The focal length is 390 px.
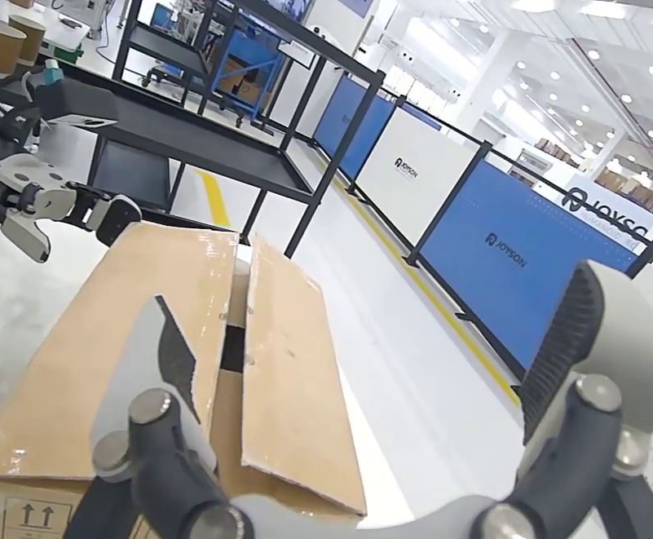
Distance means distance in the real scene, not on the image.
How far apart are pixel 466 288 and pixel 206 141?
7.659 ft

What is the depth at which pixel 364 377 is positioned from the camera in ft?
5.77

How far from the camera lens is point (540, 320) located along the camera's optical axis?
2321 mm

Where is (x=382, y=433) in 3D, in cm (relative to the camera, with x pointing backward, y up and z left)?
(-153.4, -65.0, -20.8)

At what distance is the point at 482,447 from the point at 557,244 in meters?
1.32

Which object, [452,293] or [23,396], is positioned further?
[452,293]

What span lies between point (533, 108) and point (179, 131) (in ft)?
19.10

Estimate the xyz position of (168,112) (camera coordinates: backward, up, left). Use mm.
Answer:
(-1005, 375, 395)

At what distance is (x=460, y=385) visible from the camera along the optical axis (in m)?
2.08

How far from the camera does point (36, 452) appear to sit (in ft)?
0.78

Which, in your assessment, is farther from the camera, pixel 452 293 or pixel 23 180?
pixel 452 293

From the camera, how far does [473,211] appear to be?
2892 mm

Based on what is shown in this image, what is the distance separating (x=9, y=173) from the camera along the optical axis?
0.39 meters

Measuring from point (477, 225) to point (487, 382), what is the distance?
1172mm

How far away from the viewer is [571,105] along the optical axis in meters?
5.14

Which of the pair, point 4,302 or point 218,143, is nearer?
point 4,302

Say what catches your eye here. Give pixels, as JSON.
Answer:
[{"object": "box", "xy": [59, 374]}]

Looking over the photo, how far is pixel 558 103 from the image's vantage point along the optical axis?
204.68 inches
